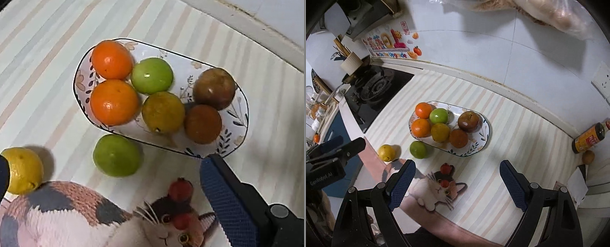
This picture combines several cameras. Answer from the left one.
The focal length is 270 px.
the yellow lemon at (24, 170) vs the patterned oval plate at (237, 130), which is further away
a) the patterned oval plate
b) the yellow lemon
a
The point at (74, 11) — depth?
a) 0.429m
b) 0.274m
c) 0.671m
a
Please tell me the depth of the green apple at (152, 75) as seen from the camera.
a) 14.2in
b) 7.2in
a
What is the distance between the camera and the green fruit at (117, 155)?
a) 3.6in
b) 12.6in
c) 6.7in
b
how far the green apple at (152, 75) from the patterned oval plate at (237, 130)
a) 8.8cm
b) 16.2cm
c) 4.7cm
b
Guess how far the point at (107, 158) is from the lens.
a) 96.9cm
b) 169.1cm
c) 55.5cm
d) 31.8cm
d
